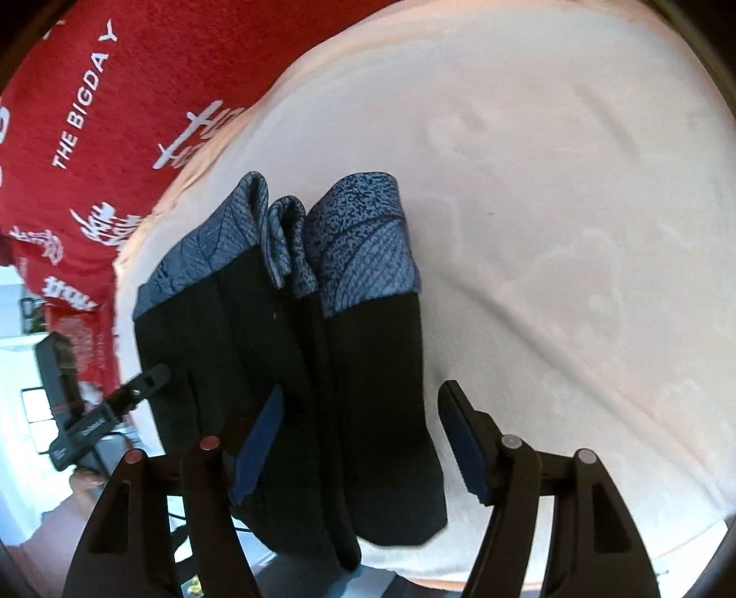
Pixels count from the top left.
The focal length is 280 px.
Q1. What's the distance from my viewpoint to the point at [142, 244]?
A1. I'd say 0.434 m.

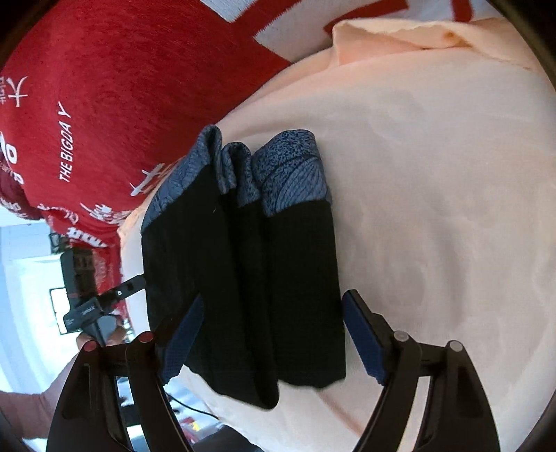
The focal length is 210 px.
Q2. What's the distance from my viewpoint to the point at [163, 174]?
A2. I'd say 0.315 m.

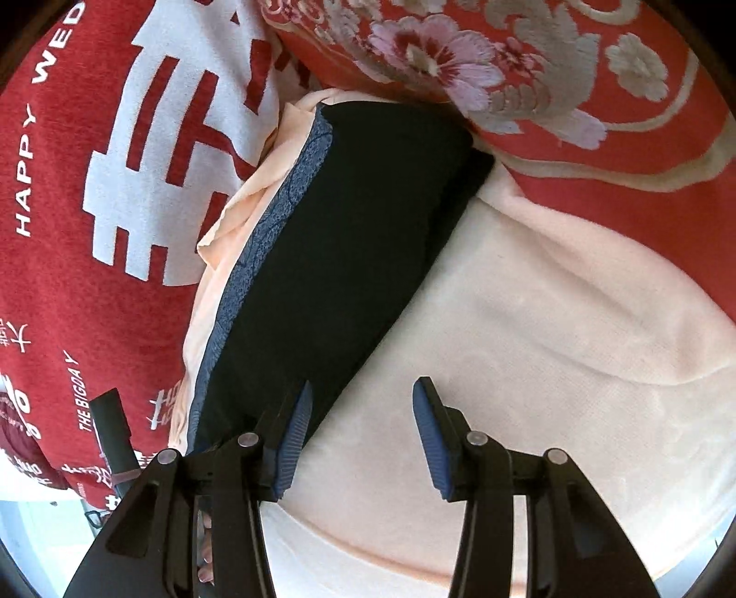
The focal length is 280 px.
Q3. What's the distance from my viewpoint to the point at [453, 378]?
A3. I'd say 0.110 m.

